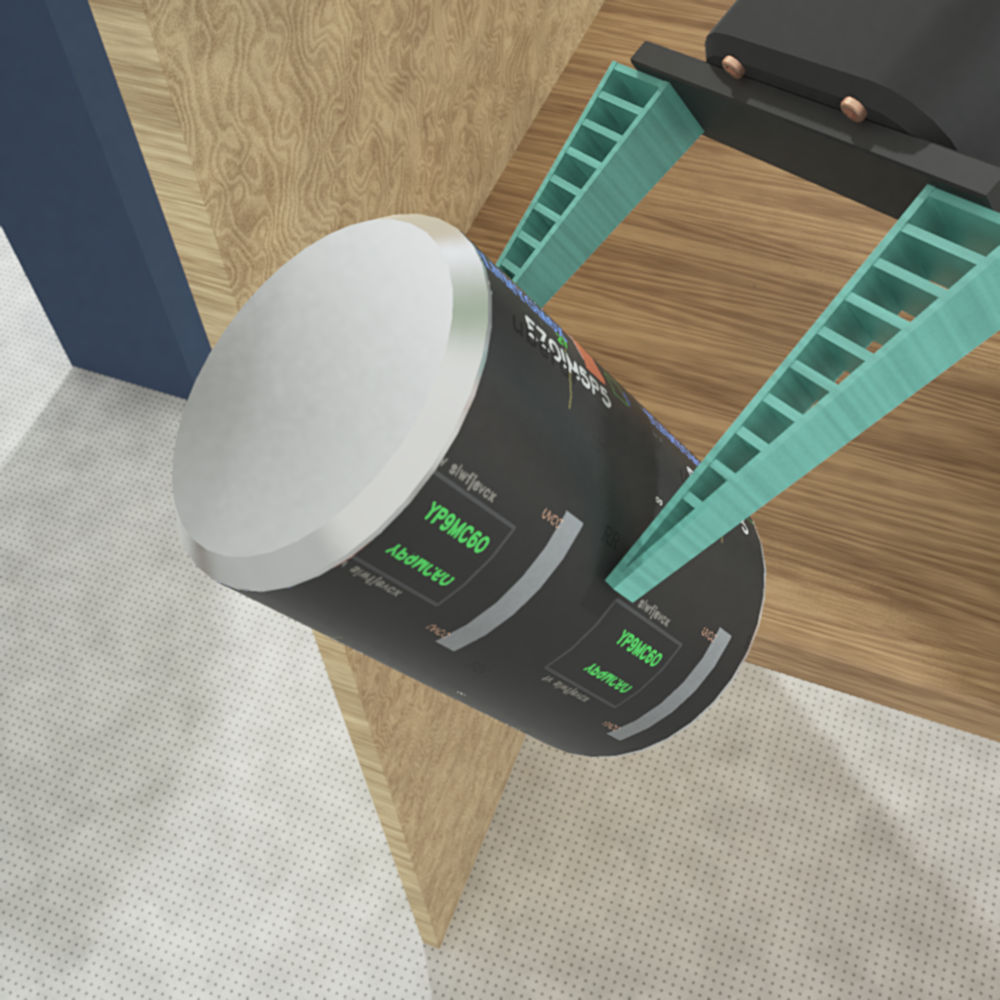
Distance of the can at <456, 493> from camera < 30 centimeters? True or false? -> true
Let me check the distance from the point at <899, 796> to the can at <456, 493>. -> approximately 128.8 centimeters
Estimate how far from the lens the point at <471, 601> is. -> approximately 19.1 centimeters
Camera distance of the point at <161, 470>? -> approximately 164.4 centimeters
Tell me which of the point at <640, 396> and the point at <135, 37> is more distant from the lens. -> the point at <640, 396>
Depth reading at the point at <899, 796>? -> approximately 132.2 centimeters
How do the point at <381, 794> and the point at <609, 180> compare, which is closer to the camera? -> the point at <609, 180>
